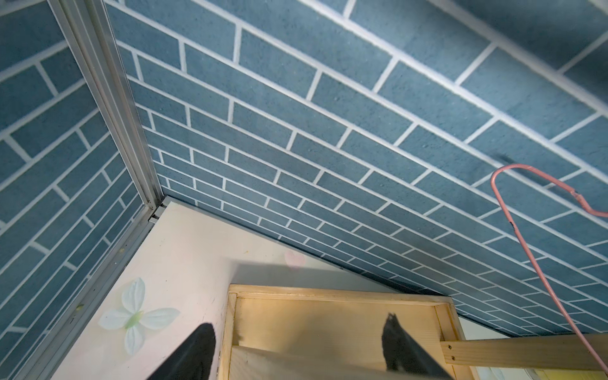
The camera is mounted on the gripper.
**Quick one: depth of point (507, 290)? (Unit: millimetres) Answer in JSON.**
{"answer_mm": 466}

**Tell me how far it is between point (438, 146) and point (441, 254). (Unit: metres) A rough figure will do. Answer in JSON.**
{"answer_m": 0.26}

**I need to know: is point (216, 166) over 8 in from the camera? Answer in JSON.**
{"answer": true}

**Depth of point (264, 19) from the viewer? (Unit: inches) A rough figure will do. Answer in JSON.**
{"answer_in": 8}

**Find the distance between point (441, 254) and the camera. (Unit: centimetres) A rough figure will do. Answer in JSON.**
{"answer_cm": 43}

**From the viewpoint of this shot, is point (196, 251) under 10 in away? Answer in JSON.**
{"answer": false}

